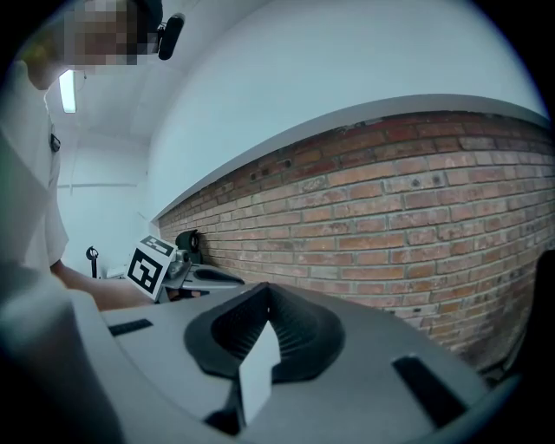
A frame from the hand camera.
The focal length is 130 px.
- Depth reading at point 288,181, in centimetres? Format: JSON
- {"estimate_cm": 52.7}
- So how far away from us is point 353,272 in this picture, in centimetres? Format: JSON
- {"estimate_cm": 41.7}
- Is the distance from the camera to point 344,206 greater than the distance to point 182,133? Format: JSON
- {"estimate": false}
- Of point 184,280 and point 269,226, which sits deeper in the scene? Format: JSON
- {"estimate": "point 269,226"}
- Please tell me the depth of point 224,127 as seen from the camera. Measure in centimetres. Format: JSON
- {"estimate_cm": 50.5}
